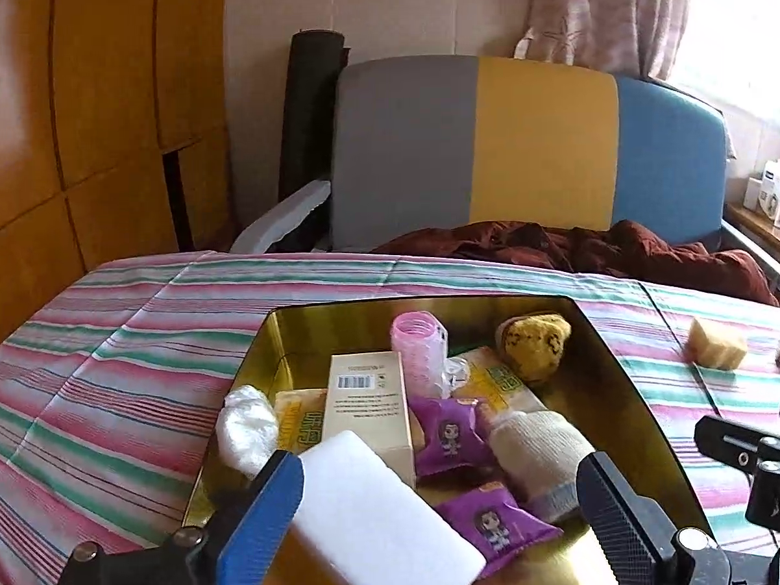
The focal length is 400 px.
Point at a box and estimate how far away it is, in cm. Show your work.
Pixel: (366, 401)
Edges: (323, 425), (407, 418)
Size in pixels = √((407 - 323)² + (425 - 418)²) = 84 px
Actual size ≈ 5.1 cm
Depth = focal length · actual size / size in pixels = 400 · 5.1 / 84 = 24.3 cm
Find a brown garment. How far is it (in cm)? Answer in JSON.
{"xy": [626, 248], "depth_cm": 79.7}
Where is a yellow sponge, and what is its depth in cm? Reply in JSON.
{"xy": [712, 345], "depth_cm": 35.0}
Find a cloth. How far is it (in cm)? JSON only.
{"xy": [139, 398], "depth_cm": 30.6}
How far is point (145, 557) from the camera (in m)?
0.059
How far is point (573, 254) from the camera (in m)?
0.873
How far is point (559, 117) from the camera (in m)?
0.884
